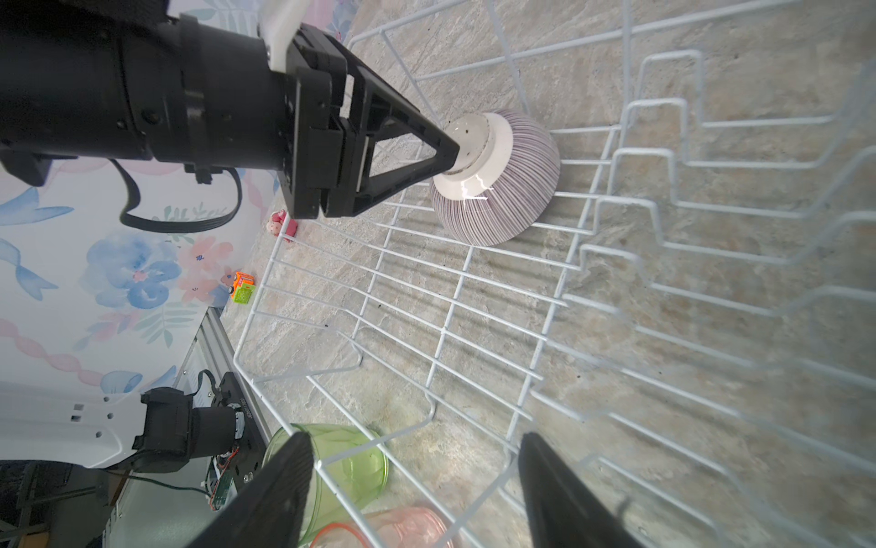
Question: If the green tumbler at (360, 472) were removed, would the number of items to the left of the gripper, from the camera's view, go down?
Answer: yes

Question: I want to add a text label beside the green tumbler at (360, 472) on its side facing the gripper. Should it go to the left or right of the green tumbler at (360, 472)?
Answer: right

